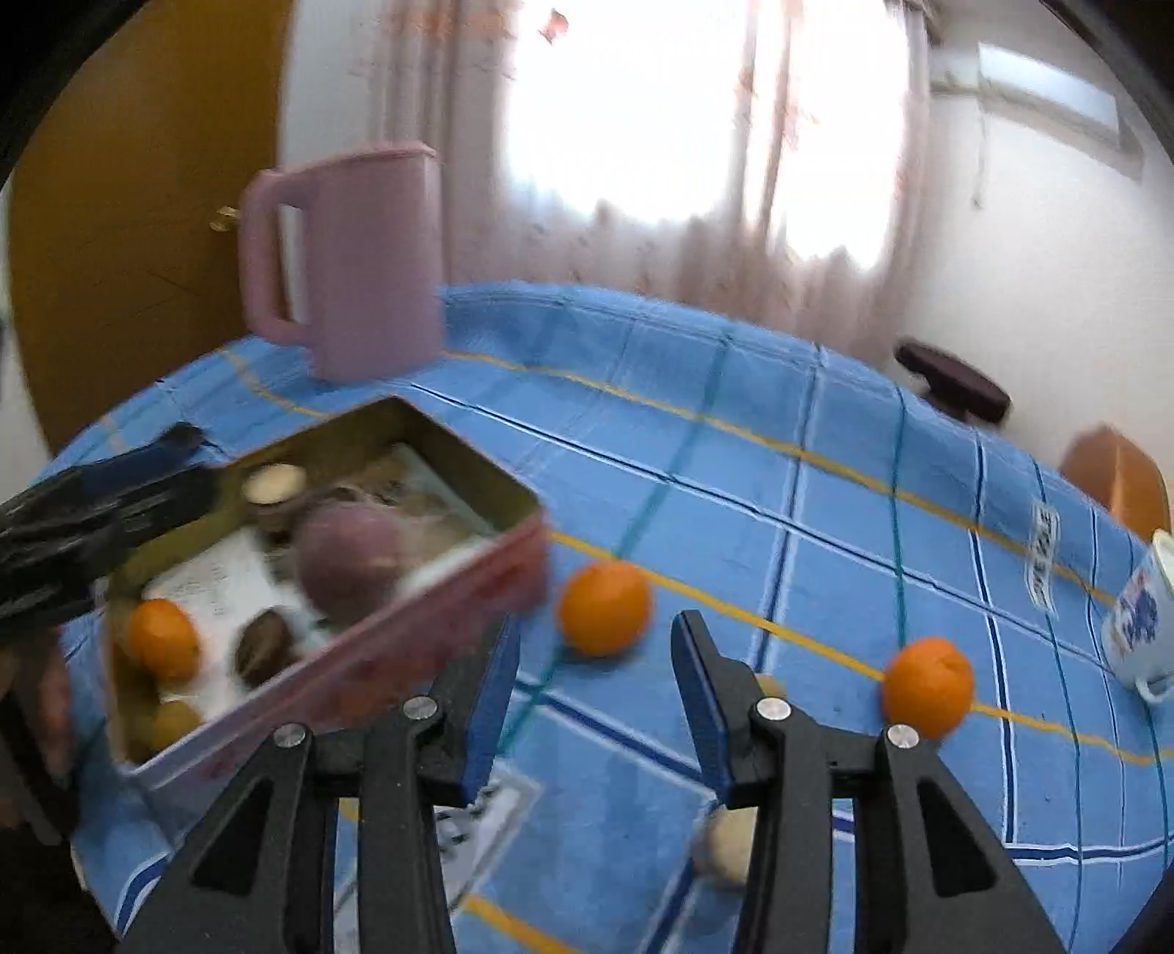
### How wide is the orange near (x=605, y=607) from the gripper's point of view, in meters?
I'd say 0.037 m.

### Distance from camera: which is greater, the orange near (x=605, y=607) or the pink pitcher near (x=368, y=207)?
Looks like the pink pitcher.

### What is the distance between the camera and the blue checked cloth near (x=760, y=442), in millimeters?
It's roughly 310 mm from the lens.

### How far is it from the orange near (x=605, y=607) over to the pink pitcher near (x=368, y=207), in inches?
It comes to 14.0 in.

